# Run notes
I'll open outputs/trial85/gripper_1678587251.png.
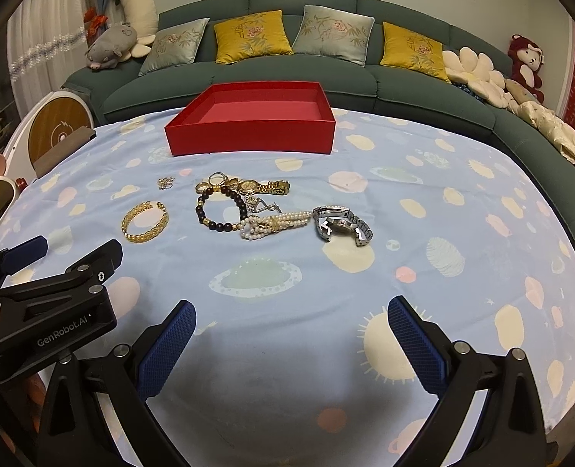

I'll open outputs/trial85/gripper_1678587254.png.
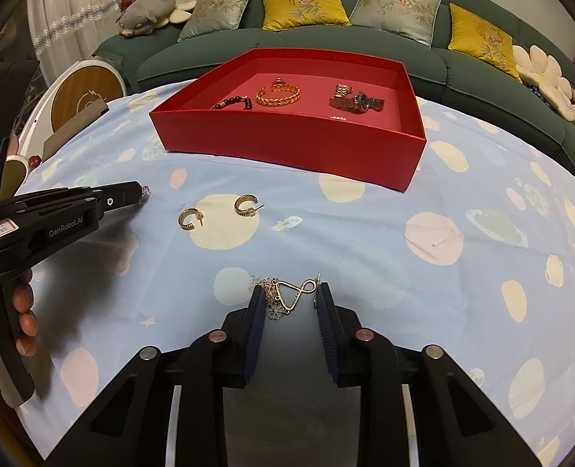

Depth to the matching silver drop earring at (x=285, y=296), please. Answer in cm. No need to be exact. 13 centimeters
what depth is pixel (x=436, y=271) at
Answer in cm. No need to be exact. 12 centimeters
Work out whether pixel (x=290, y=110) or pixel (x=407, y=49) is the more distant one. pixel (x=407, y=49)
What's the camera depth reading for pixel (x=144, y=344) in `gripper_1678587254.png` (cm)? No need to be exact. 11 centimeters
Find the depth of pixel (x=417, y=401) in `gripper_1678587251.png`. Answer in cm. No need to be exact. 11 centimeters
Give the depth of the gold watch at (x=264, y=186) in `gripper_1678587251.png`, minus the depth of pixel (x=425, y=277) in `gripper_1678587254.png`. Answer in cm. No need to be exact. 13 centimeters
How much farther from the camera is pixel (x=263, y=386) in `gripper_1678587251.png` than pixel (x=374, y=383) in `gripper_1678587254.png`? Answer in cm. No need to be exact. 7 centimeters
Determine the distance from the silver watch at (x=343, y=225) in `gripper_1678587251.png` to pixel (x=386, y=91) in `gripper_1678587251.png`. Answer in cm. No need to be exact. 88 centimeters
